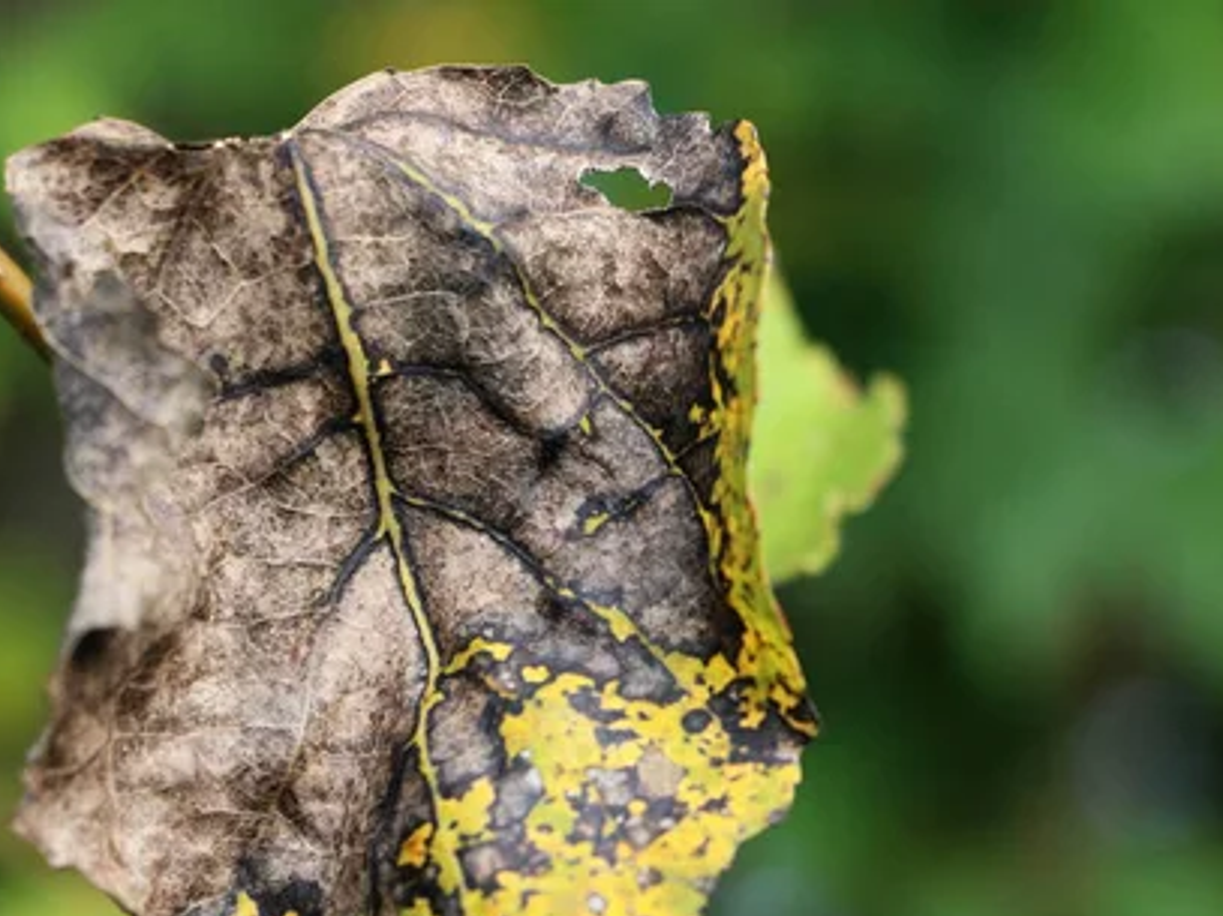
Question: Along the optical axis, what's the offset from the spot at (136, 794) to the small green leaf at (815, 442)?
A. 7 cm
B. 4 cm
Answer: A

Question: what depth is the decayed leaf tissue at
A. 36 cm
B. 18 cm
Answer: B

Question: What's the spatial distance between the small green leaf at (815, 442) and the decayed leaf tissue at (407, 575)?
A. 7 cm
B. 4 cm
Answer: A

Question: Please verify whether the lens is less than 7.3 cm from the spot at (725, 476).
A. No
B. Yes
Answer: A

Question: Give the 3D distance separating the spot at (163, 680) and the spot at (320, 385). (in cm) No need to be exact.
Answer: 2 cm.

